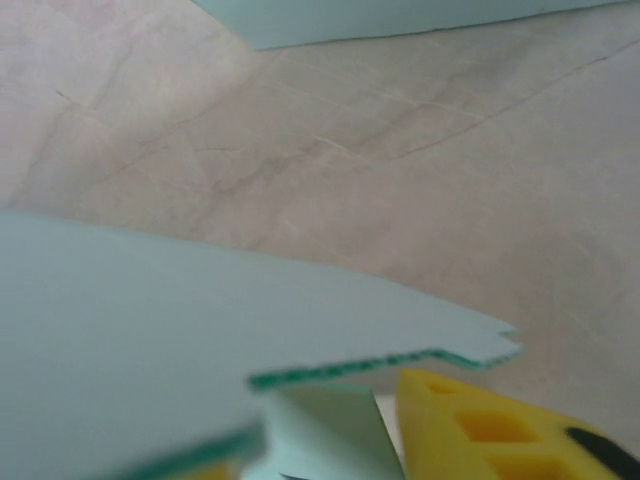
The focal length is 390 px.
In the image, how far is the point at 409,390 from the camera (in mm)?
78

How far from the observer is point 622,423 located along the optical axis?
9.8cm

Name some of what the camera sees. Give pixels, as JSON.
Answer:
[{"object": "teal panel", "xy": [150, 330]}]

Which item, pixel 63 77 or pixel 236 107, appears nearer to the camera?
pixel 236 107

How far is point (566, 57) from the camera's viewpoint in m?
0.109

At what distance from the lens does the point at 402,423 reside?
0.277ft

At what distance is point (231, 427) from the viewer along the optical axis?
0.245ft

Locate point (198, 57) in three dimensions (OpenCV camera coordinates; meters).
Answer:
(-0.055, -0.086, 0.184)

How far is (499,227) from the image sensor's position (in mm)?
115

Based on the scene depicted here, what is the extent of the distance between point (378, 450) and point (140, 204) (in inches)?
6.36

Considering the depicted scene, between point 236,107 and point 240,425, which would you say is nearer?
point 240,425

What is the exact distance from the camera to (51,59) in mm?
252

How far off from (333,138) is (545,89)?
0.223 feet

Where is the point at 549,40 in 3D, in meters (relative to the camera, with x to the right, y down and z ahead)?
(0.067, -0.058, 0.112)

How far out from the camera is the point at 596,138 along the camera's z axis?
0.104 metres

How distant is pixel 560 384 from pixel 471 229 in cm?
4.8

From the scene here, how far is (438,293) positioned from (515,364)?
29 millimetres

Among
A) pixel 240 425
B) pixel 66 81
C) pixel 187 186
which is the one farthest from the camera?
pixel 66 81
